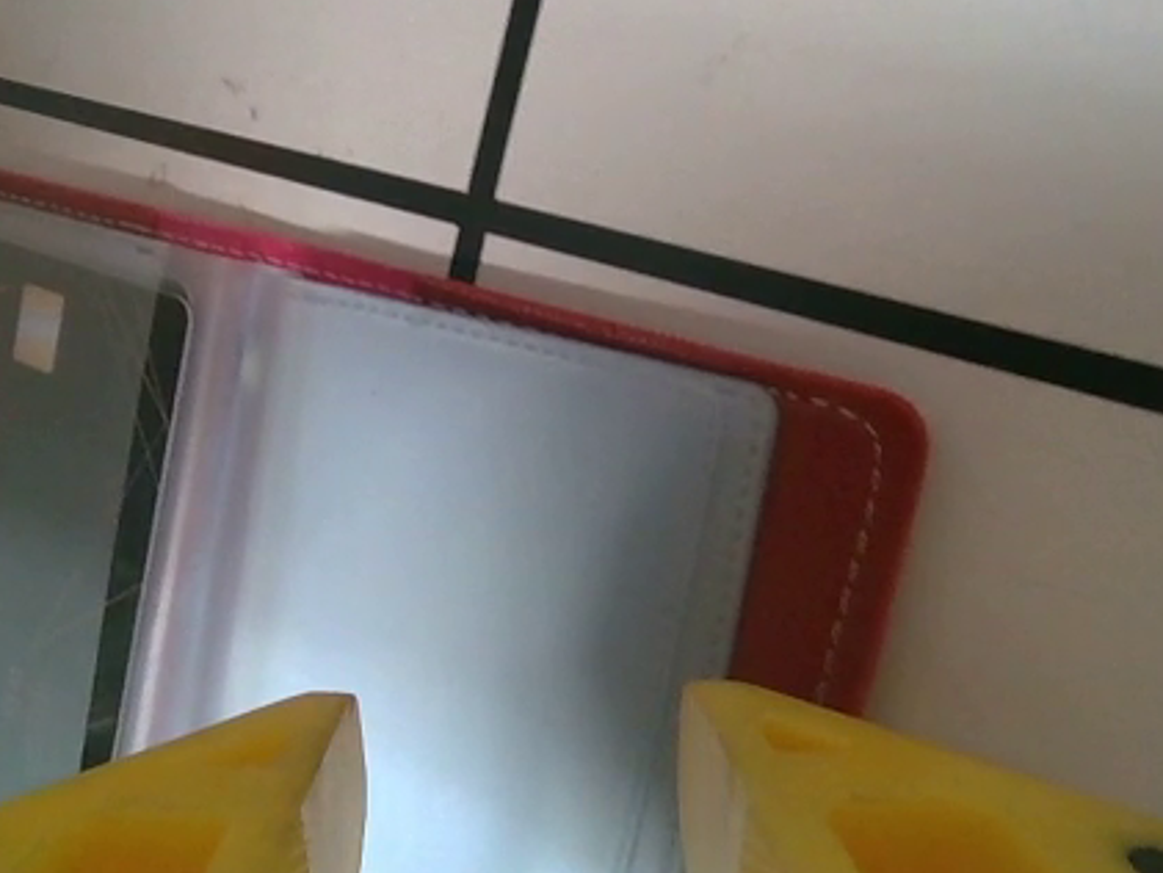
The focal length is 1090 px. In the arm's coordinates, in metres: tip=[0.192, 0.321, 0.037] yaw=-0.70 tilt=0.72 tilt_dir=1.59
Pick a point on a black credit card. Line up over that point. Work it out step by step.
Black credit card: pixel (31, 440)
Spot straight below the gripper: (631, 681)
Error right in the picture ≈ -0.085 m
Error up in the picture ≈ 0.025 m
Picture right, in the arm's axes = (cos(yaw), sin(yaw)) = (cos(-0.70), sin(-0.70)) = (0.765, -0.644)
Picture up, in the arm's axes = (-sin(yaw), cos(yaw)) = (0.644, 0.765)
Move = error right × picture right + error up × picture up = -0.085 × (0.765, -0.644) + 0.025 × (0.644, 0.765) = (-0.049, 0.074) m
Goal = tip + move = (0.192, 0.321) + (-0.049, 0.074) = (0.143, 0.395) m
Length of the move = √((-0.049)² + 0.074²) = 0.089 m
Lined up already (within 0.02 m)? 0.089 ≥ 0.02, so no
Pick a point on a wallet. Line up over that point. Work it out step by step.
Wallet: pixel (197, 471)
Spot straight below the gripper: (631, 681)
Error right in the picture ≈ -0.056 m
Error up in the picture ≈ 0.021 m
Picture right, in the arm's axes = (cos(yaw), sin(yaw)) = (cos(-0.70), sin(-0.70)) = (0.765, -0.644)
Picture up, in the arm's axes = (-sin(yaw), cos(yaw)) = (0.644, 0.765)
Move = error right × picture right + error up × picture up = -0.056 × (0.765, -0.644) + 0.021 × (0.644, 0.765) = (-0.029, 0.052) m
Goal = tip + move = (0.192, 0.321) + (-0.029, 0.052) = (0.163, 0.373) m
Length of the move = √((-0.029)² + 0.052²) = 0.060 m
Lined up already (within 0.02 m)? 0.060 ≥ 0.02, so no
